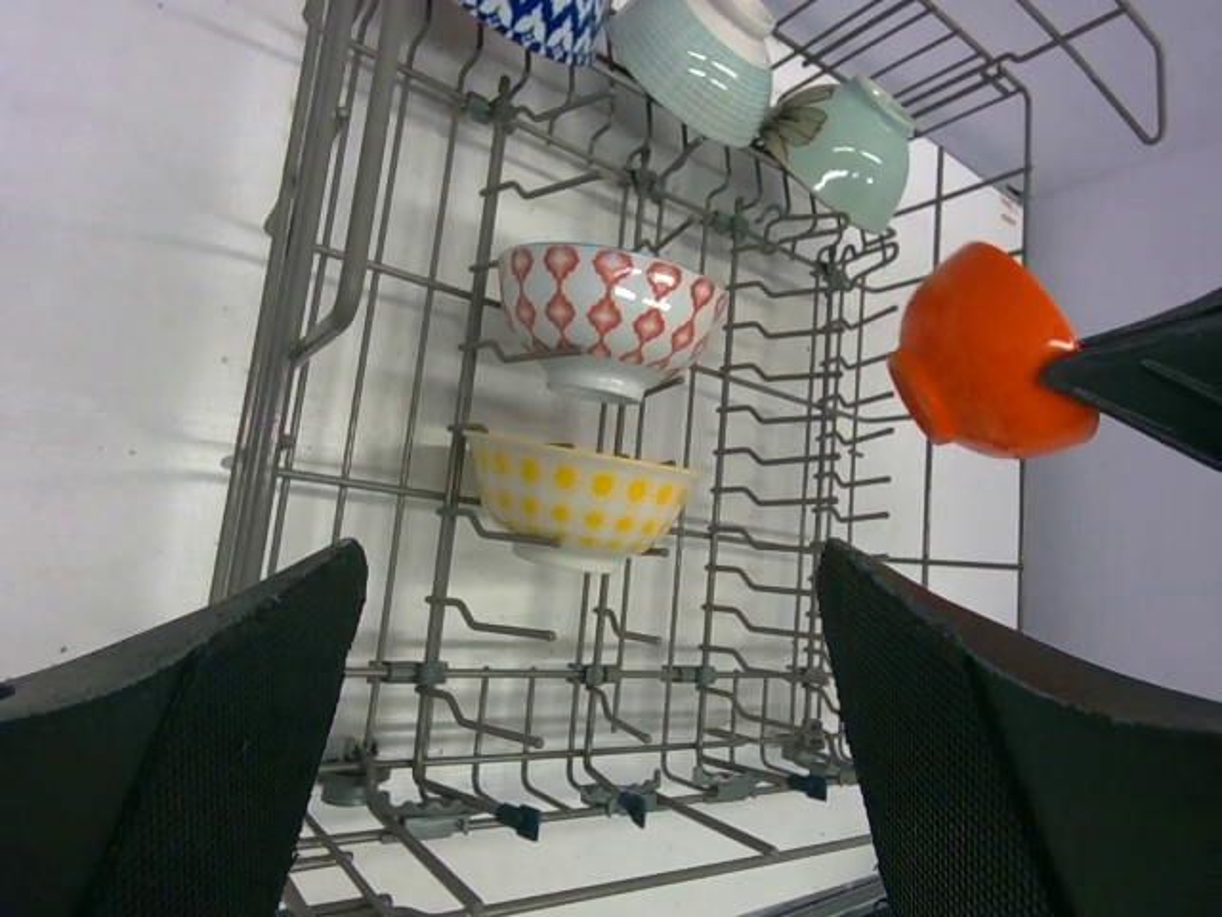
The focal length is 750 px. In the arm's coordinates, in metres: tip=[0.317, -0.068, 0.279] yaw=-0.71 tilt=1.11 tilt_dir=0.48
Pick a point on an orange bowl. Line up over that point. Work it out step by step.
Orange bowl: pixel (982, 329)
Going straight down, the gripper lands at: (271, 576)
Gap right in the image ~ 0.240 m
Gap up in the image ~ 0.110 m
Image right, in the arm's axes = (cos(yaw), sin(yaw)) = (cos(-0.71), sin(-0.71)) = (0.758, -0.652)
Image up, in the arm's axes = (-sin(yaw), cos(yaw)) = (0.652, 0.758)
Move = gap right * image right + gap up * image up = 0.240 * (0.758, -0.652) + 0.110 * (0.652, 0.758) = (0.254, -0.073) m
New position = tip + move = (0.317, -0.068) + (0.254, -0.073) = (0.571, -0.141) m
Distance to move = sqrt(0.254**2 + (-0.073)**2) = 0.264 m
Lined up to begin with (within 0.02 m)? 0.264 >= 0.02, so no
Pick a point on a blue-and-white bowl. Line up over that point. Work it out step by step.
Blue-and-white bowl: pixel (562, 29)
Going straight down, the gripper lands at: (271, 576)
Gap right in the image ~ 0.085 m
Gap up in the image ~ 0.256 m
Image right, in the arm's axes = (cos(yaw), sin(yaw)) = (cos(-0.71), sin(-0.71)) = (0.758, -0.652)
Image up, in the arm's axes = (-sin(yaw), cos(yaw)) = (0.652, 0.758)
Move = gap right * image right + gap up * image up = 0.085 * (0.758, -0.652) + 0.256 * (0.652, 0.758) = (0.231, 0.139) m
New position = tip + move = (0.317, -0.068) + (0.231, 0.139) = (0.548, 0.071) m
Distance to move = sqrt(0.231**2 + 0.139**2) = 0.270 m
Lined up to begin with (within 0.02 m)? 0.270 >= 0.02, so no
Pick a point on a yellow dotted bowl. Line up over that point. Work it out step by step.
Yellow dotted bowl: pixel (608, 507)
Going straight down, the gripper lands at: (271, 576)
Gap right in the image ~ 0.108 m
Gap up in the image ~ 0.031 m
Image right, in the arm's axes = (cos(yaw), sin(yaw)) = (cos(-0.71), sin(-0.71)) = (0.758, -0.652)
Image up, in the arm's axes = (-sin(yaw), cos(yaw)) = (0.652, 0.758)
Move = gap right * image right + gap up * image up = 0.108 * (0.758, -0.652) + 0.031 * (0.652, 0.758) = (0.102, -0.047) m
New position = tip + move = (0.317, -0.068) + (0.102, -0.047) = (0.419, -0.115) m
Distance to move = sqrt(0.102**2 + (-0.047)**2) = 0.112 m
Lined up to begin with (within 0.02 m)? 0.112 >= 0.02, so no
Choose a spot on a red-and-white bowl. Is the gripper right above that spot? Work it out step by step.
Red-and-white bowl: pixel (638, 314)
Going straight down, the gripper lands at: (271, 576)
Gap right in the image ~ 0.111 m
Gap up in the image ~ 0.114 m
Image right, in the arm's axes = (cos(yaw), sin(yaw)) = (cos(-0.71), sin(-0.71)) = (0.758, -0.652)
Image up, in the arm's axes = (-sin(yaw), cos(yaw)) = (0.652, 0.758)
Move = gap right * image right + gap up * image up = 0.111 * (0.758, -0.652) + 0.114 * (0.652, 0.758) = (0.158, 0.014) m
New position = tip + move = (0.317, -0.068) + (0.158, 0.014) = (0.475, -0.054) m
Distance to move = sqrt(0.158**2 + 0.014**2) = 0.159 m
Lined up (within 0.02 m)? 0.159 >= 0.02, so no
